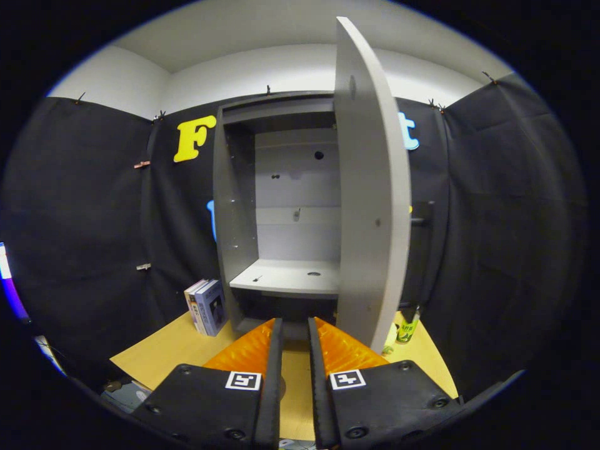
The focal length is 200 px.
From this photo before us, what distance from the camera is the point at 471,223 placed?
29.00 inches

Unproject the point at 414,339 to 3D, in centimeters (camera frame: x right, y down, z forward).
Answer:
(41.5, 46.4, 54.2)

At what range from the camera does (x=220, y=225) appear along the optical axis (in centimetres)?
52.9

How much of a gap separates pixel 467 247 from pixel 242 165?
1.092 meters

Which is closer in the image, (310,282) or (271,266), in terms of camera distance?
(310,282)

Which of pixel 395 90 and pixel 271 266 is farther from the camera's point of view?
pixel 395 90

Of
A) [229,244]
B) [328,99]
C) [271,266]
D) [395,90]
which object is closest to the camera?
[328,99]

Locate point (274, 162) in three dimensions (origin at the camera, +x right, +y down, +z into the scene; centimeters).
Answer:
(-9.9, -28.7, 77.5)

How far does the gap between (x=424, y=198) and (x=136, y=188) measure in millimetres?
1569

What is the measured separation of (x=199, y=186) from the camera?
943 millimetres

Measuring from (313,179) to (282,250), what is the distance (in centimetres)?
34.8

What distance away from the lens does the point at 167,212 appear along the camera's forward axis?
37.16 inches

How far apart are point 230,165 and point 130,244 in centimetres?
81.8

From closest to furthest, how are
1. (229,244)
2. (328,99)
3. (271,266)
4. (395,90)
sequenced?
(328,99), (229,244), (271,266), (395,90)

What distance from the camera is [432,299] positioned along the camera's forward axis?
943mm

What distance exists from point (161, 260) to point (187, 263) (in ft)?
0.611

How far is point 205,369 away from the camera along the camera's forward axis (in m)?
0.059

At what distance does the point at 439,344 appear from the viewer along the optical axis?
2.579 feet

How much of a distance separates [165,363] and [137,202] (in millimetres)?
963

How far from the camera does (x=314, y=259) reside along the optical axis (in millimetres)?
804

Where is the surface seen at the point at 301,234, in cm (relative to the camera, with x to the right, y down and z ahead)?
(0.6, 4.3, 80.3)

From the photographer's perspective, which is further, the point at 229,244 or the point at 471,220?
the point at 471,220

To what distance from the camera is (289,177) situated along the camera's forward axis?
77.8 centimetres
